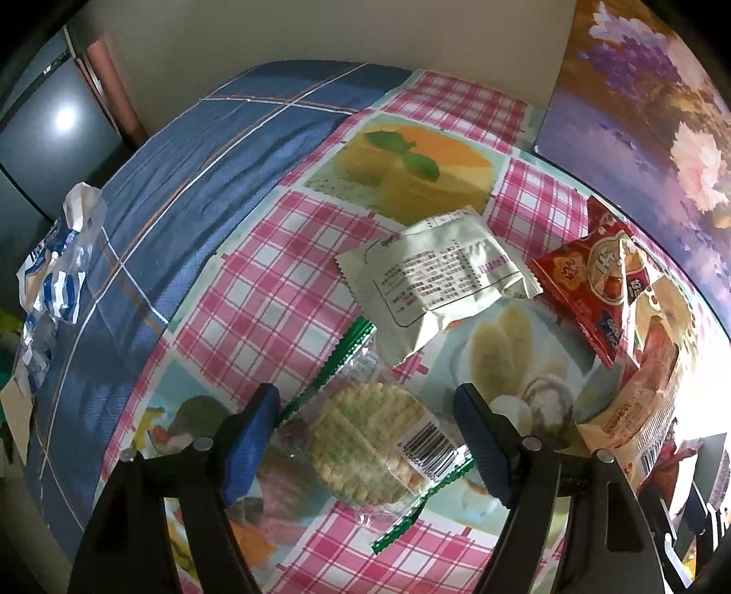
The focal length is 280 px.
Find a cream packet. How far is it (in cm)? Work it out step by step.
Location: (439, 283)
Opposite edges: (408, 228), (456, 320)
Size in pixels = sqrt((456 - 408)**2 + (320 - 228)**2) = 104 px
True size ~ 4.9 cm
Distance = focal length * true size / size in pixels = 280 * 4.9 / 104 = 13.2 cm
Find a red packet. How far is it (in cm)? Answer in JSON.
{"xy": [594, 283], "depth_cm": 10.8}
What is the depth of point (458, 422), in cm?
10.0
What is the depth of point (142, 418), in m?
0.120
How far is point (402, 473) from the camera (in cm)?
9.0
